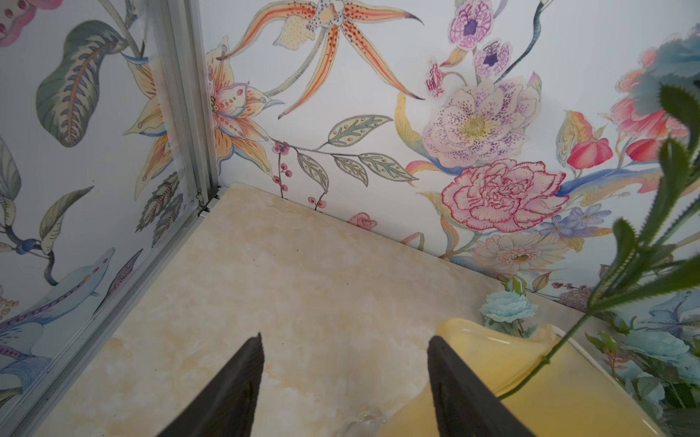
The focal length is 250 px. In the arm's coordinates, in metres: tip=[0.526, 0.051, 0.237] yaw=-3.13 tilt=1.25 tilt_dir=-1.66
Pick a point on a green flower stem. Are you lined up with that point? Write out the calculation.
Green flower stem: at (562, 342)
Spot straight below the gripper: (283, 420)
Gap right in the image ≈ 0.128 m
Gap up in the image ≈ 0.016 m
Image right, in the arm's axes = (cos(yaw), sin(yaw)) = (cos(-3.13), sin(-3.13)) = (-1.000, -0.012)
Image up, in the arm's axes = (-sin(yaw), cos(yaw)) = (0.012, -1.000)
Move = gap right · image right + gap up · image up = 0.128 · (-1.000, -0.012) + 0.016 · (0.012, -1.000) = (-0.128, -0.018) m
Target = tip + move = (0.526, 0.051) + (-0.128, -0.018) = (0.398, 0.033) m
Distance to move = √((-0.128)² + (-0.018)²) = 0.129 m
Lined up (within 0.02 m)? 0.129 ≥ 0.02, so no
